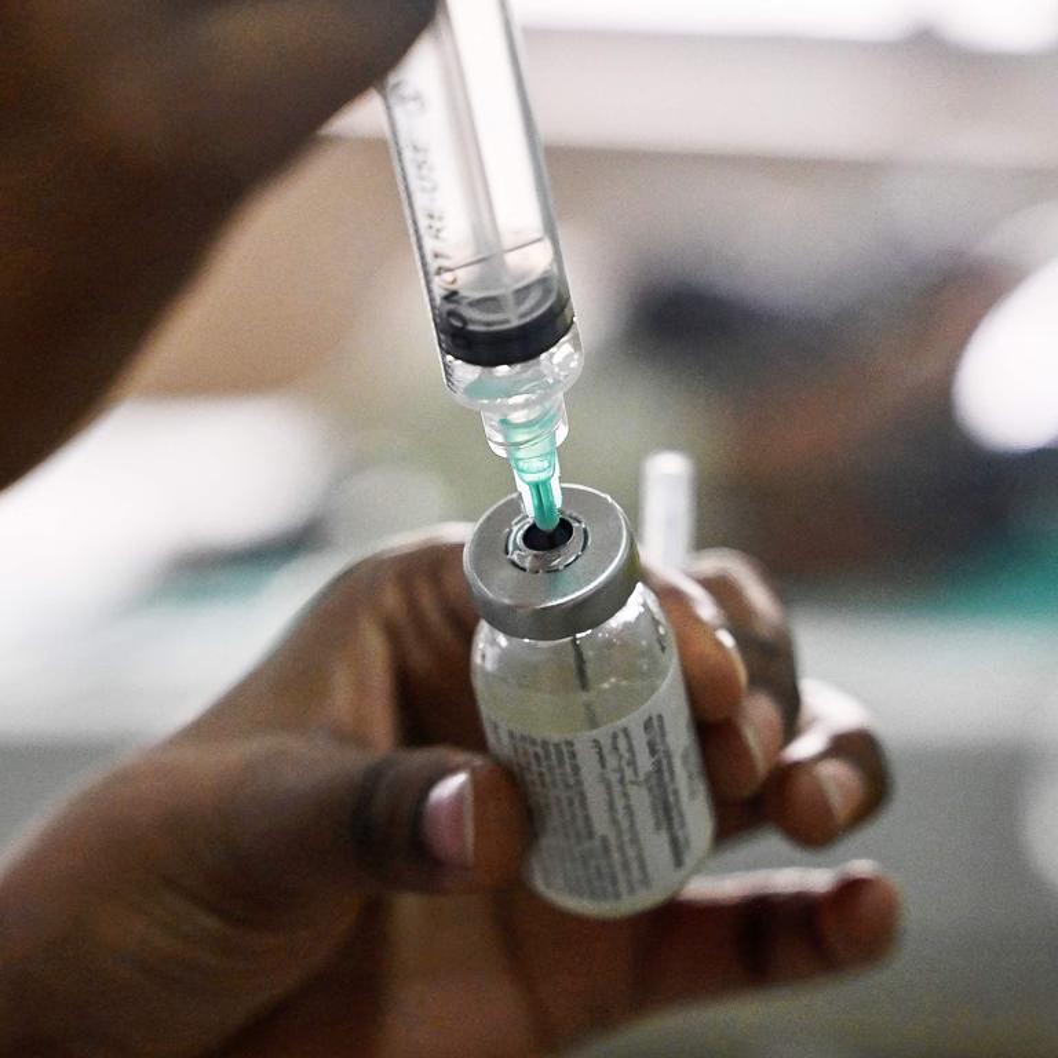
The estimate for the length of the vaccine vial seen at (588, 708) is 5 cm.
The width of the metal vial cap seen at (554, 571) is 2 cm.
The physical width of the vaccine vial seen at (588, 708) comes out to 2 cm.
